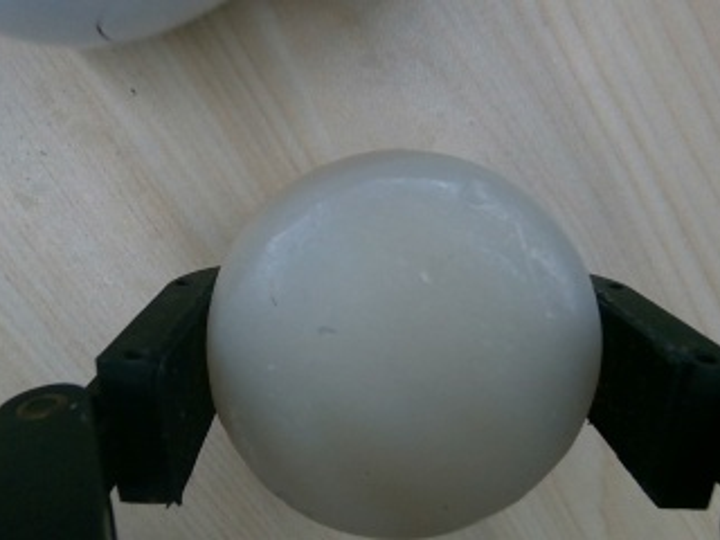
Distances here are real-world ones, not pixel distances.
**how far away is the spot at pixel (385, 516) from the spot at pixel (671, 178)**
~13.2 centimeters

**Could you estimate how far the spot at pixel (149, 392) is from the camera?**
~6.3 centimeters

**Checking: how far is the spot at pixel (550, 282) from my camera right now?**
~7.3 centimeters

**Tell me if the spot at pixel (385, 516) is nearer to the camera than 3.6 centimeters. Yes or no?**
no

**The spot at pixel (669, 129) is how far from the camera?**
~14.5 centimeters

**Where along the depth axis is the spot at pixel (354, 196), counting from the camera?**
~7.0 centimeters

